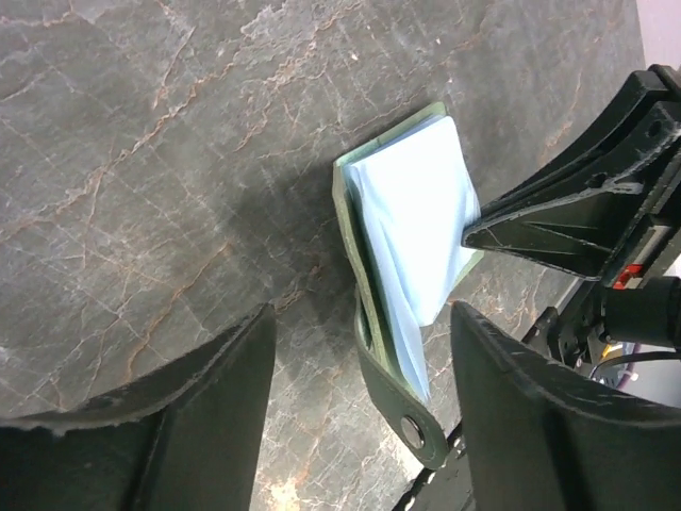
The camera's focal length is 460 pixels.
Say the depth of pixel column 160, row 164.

17.0 cm

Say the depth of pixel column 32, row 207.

14.6 cm

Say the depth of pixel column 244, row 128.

19.1 cm

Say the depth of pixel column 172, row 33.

17.2 cm

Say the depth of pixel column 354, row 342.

22.9 cm

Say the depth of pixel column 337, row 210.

22.1 cm

